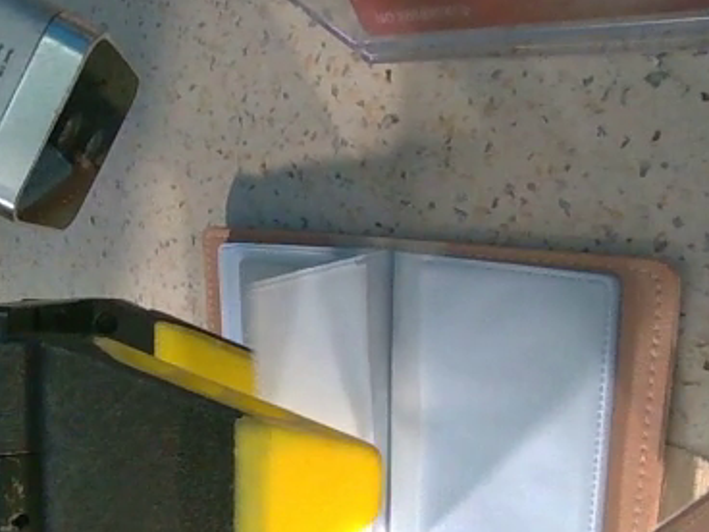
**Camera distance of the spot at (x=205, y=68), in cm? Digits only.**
26.4

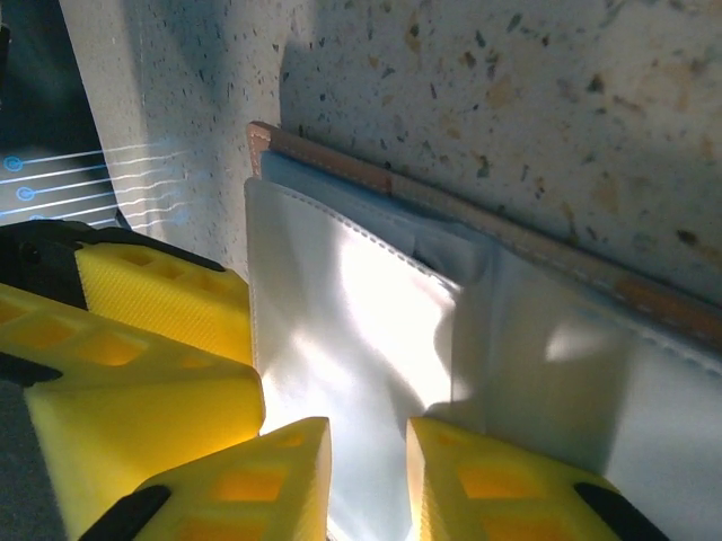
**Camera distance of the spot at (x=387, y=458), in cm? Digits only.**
10.5

